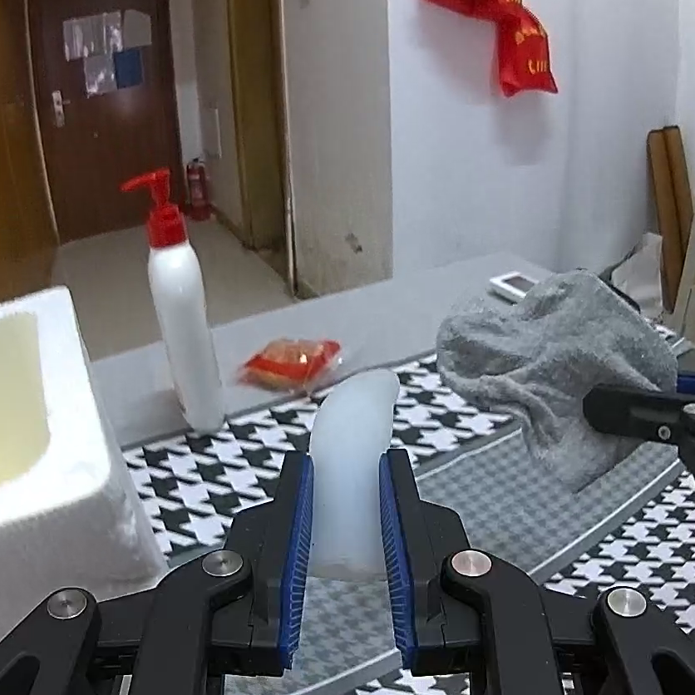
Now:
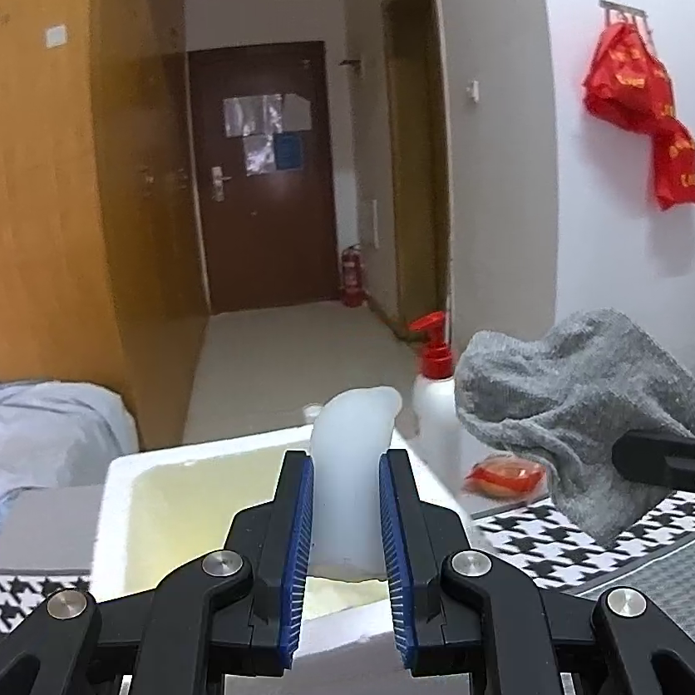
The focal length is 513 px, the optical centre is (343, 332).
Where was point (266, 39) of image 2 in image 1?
out of view
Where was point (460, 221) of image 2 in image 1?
[296, 119]
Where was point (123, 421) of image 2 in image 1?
out of view
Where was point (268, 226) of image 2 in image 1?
[111, 146]
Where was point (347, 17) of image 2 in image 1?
out of view
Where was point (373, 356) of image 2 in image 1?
[223, 268]
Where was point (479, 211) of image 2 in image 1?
[313, 107]
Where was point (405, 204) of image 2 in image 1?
[244, 110]
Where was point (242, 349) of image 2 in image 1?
[90, 275]
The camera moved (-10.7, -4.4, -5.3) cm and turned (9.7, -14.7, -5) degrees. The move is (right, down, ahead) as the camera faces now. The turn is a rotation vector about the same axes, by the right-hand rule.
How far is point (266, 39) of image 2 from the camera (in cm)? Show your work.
Match in image 1: out of view, so can't triangulate
Estimated depth ≈ 337.6 cm
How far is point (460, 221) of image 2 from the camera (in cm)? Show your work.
Match in image 1: (296, 119)
Lens distortion: too large to triangulate
Estimated depth ≈ 205.4 cm
